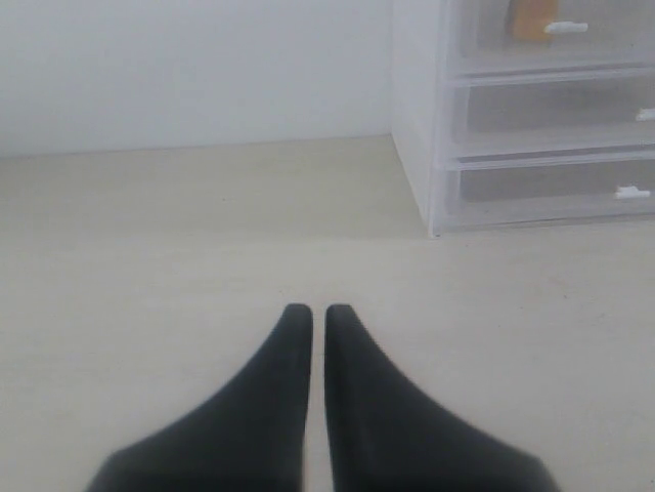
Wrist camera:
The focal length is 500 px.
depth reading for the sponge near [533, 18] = 38.6 centimeters
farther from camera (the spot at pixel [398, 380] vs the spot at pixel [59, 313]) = The spot at pixel [59, 313]
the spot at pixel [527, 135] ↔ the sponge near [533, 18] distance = 9.6 centimeters
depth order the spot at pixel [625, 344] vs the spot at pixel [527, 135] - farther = The spot at pixel [527, 135]
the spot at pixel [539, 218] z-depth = 47.6 centimeters
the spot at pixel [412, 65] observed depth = 49.3 centimeters
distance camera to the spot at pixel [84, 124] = 67.4 centimeters
